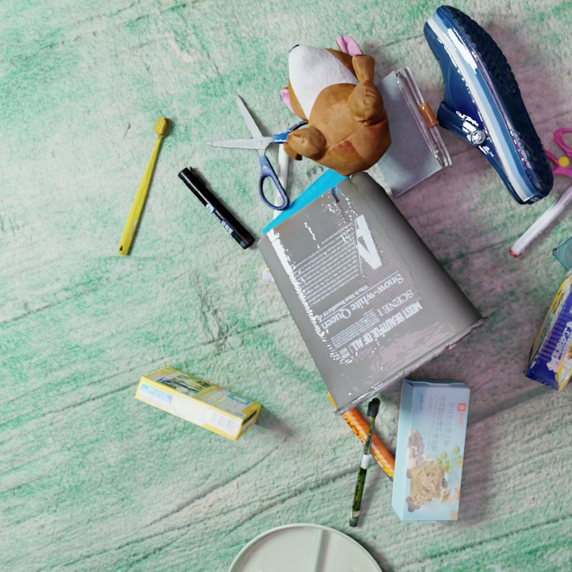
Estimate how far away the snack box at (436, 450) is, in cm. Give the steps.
Opposite edges: (437, 381), (424, 521)
Actual span parallel to the image plane ~ 17.6 cm
Apparent span = sqrt((437 - 424)**2 + (521 - 381)**2) = 141 px
Focal length ~ 730 px
Distance from the camera = focal length * actual span / apparent span = 730 * 17.6 / 141 = 91.1 cm
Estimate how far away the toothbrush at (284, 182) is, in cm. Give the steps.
Opposite edges: (285, 153), (268, 281)
Actual span parallel to the image plane ~ 16.7 cm
Apparent span = sqrt((285 - 268)**2 + (281 - 153)**2) = 129 px
Distance from the camera = focal length * actual span / apparent span = 730 * 16.7 / 129 = 94.5 cm
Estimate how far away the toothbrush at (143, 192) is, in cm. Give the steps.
Opposite edges: (166, 117), (120, 254)
Actual span parallel to the image plane ~ 19.0 cm
Apparent span = sqrt((166 - 120)**2 + (254 - 117)**2) = 145 px
Distance from the camera = focal length * actual span / apparent span = 730 * 19.0 / 145 = 95.7 cm
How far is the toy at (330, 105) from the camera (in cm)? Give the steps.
Opposite edges: (343, 36), (343, 176)
Actual span parallel to the image plane ~ 16.1 cm
Apparent span = 176 - 36 = 140 px
Distance from the camera = focal length * actual span / apparent span = 730 * 16.1 / 140 = 84.0 cm
